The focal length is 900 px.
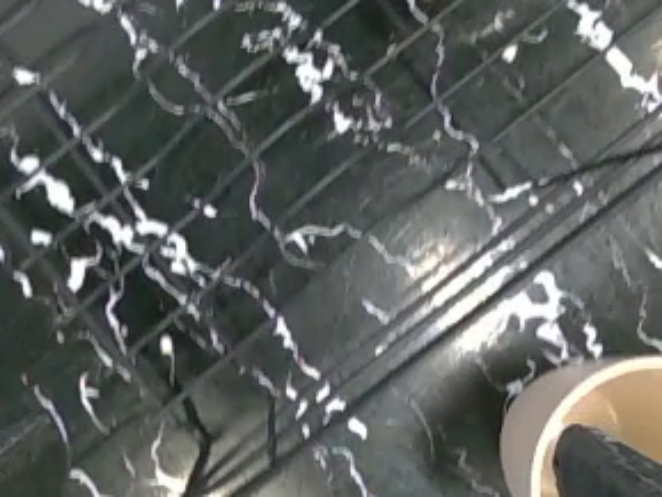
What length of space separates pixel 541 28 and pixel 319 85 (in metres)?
0.10

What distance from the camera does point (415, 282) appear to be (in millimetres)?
377

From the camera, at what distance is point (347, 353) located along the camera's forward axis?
1.227 ft

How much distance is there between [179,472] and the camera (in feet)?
1.21

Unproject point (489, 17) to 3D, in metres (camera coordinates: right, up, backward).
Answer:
(0.067, 0.097, -0.386)

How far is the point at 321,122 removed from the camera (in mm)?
381

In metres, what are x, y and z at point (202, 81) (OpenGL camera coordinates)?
(-0.054, 0.070, -0.382)

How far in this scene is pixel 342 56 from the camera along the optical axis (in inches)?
15.11

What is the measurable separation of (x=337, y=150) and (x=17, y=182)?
0.14 meters

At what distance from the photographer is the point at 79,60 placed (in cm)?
38.2

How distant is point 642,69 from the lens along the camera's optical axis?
0.39m

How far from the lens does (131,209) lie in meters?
0.38

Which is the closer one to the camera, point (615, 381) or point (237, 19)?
point (615, 381)

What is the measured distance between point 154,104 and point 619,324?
217 mm

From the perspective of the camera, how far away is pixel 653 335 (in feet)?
1.24

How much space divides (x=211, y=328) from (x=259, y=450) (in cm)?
5.5

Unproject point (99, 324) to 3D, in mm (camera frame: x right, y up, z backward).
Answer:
(-97, -32, -373)

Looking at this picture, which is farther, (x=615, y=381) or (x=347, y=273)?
(x=347, y=273)

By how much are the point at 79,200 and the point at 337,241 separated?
0.11 m

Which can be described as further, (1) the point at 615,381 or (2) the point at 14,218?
(2) the point at 14,218

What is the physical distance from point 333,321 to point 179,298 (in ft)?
0.21
